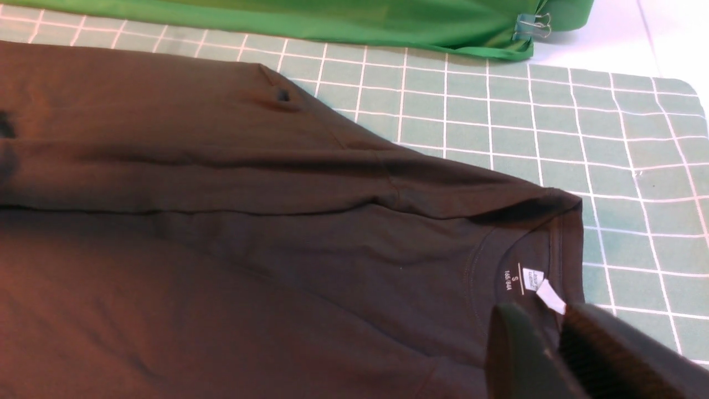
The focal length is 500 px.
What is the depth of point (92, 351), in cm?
38.8
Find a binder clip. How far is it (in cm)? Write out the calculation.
Location: (533, 26)
Edge pixels: (515, 27), (550, 26)
Span in the image = sqrt((550 - 515)**2 + (27 - 26)**2) = 35 px
Real span ~ 4.3 cm
Depth = focal length * real span / span in the image = 500 * 4.3 / 35 = 61.4 cm
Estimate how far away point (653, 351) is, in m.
0.085
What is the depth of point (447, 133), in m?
0.538
